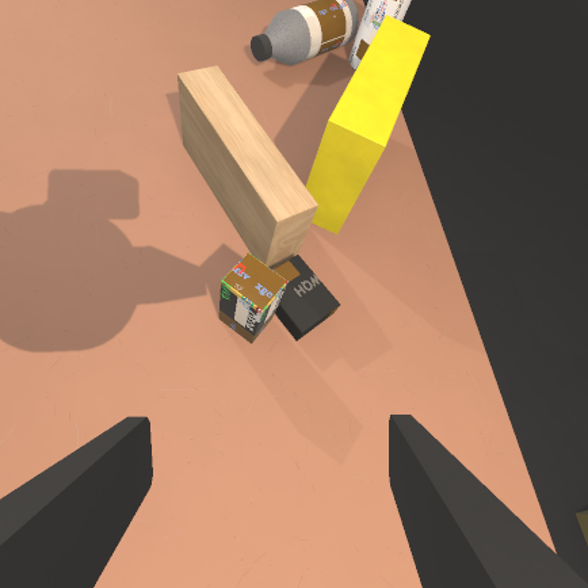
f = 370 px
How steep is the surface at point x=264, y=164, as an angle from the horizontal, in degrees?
0 deg.
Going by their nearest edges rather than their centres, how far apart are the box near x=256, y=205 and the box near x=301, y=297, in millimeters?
8 millimeters.
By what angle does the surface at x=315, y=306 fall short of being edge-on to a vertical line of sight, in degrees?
90 deg.
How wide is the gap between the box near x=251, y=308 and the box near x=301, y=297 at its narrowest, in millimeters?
5 millimeters.
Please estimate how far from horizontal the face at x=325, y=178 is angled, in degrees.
90 deg.
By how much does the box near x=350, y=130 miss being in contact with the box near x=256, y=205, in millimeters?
28 millimeters.
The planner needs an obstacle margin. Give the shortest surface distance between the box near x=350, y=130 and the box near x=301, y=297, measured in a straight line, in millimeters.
63 millimeters.
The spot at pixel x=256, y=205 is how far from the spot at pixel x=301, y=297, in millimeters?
95 millimeters.
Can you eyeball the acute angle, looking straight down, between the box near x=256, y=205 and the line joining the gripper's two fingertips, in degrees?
58 deg.
